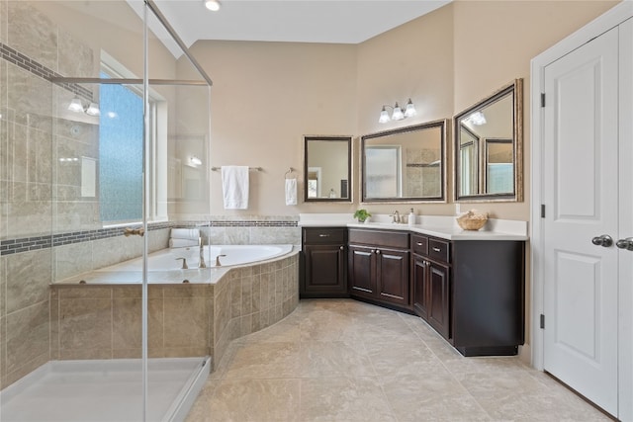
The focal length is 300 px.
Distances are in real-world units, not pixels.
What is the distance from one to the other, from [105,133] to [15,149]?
0.51m

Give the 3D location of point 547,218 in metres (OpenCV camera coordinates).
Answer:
(1.46, 0.05, 1.87)

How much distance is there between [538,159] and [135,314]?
8.78 feet

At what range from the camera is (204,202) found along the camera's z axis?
109 inches

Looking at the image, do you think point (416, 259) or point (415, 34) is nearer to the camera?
point (416, 259)

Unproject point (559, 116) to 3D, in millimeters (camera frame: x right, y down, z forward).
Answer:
(1463, -572, 1783)

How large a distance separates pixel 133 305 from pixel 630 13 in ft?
9.75

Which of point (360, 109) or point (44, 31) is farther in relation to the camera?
point (360, 109)

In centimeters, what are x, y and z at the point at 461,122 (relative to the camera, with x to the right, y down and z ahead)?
(138, -85, 282)

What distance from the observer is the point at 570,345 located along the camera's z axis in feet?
5.66

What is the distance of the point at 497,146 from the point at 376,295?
175 cm

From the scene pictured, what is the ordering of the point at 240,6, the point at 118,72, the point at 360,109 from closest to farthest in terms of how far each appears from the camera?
the point at 118,72 < the point at 240,6 < the point at 360,109

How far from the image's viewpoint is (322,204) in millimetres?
3695

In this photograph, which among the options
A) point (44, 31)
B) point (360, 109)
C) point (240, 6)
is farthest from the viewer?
point (360, 109)

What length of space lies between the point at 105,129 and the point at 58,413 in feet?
5.24

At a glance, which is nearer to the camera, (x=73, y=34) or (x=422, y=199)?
(x=73, y=34)

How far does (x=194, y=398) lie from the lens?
160 cm

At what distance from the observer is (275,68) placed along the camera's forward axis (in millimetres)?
3672

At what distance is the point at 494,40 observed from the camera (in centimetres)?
232

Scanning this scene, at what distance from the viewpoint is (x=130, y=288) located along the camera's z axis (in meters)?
1.74

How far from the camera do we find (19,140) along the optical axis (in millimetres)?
1479

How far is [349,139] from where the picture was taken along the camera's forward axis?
145 inches

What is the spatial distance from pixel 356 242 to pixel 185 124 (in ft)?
6.65
